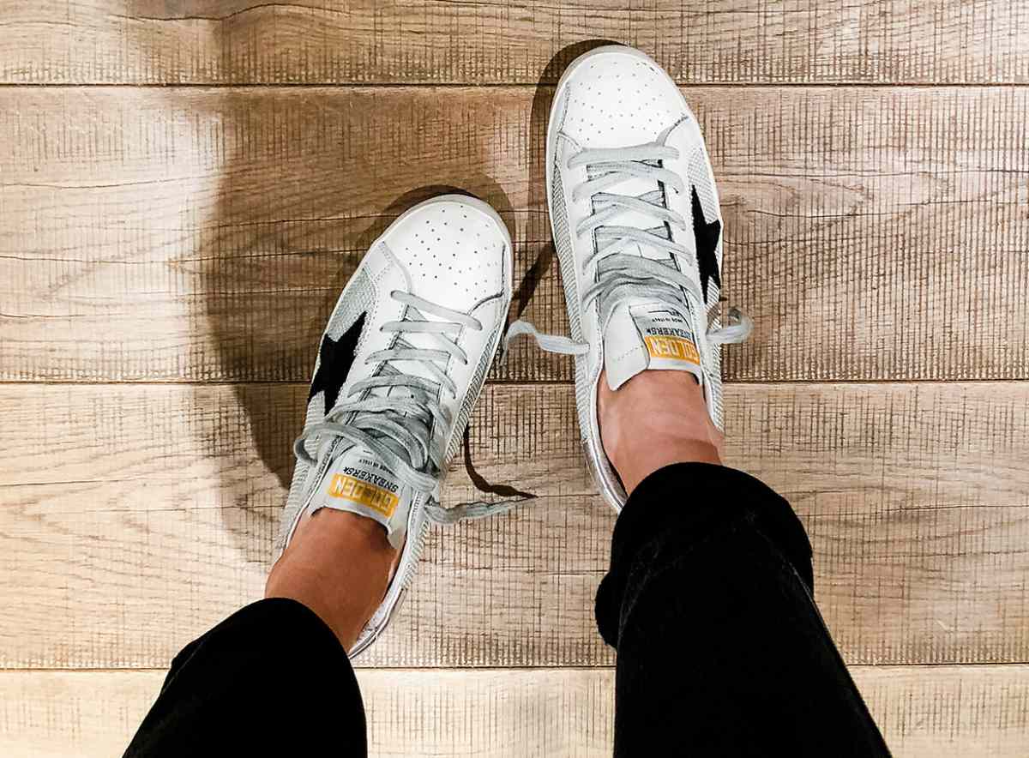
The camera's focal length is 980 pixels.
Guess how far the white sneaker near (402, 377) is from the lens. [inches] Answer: I'd estimate 21.5 inches.
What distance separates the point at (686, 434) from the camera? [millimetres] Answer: Estimated at 500 millimetres.
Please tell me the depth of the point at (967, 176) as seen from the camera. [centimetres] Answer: Estimated at 54.2 centimetres.
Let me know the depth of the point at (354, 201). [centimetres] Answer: Maybe 54.2 centimetres.
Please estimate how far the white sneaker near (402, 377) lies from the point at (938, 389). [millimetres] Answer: They're about 301 millimetres apart.
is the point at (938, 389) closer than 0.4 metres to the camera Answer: No.
